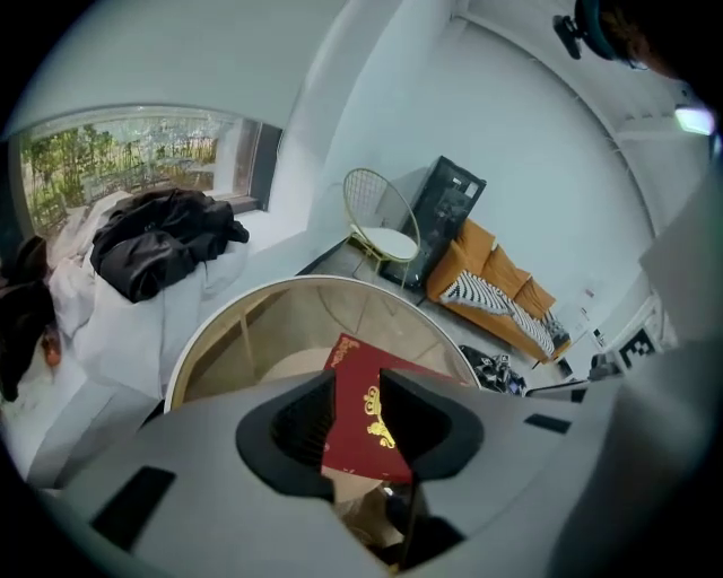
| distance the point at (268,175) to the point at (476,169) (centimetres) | 154 |
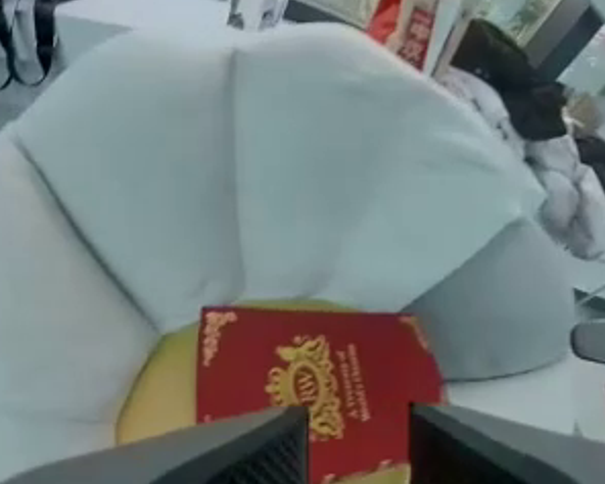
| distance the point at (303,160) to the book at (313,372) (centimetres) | 25 |
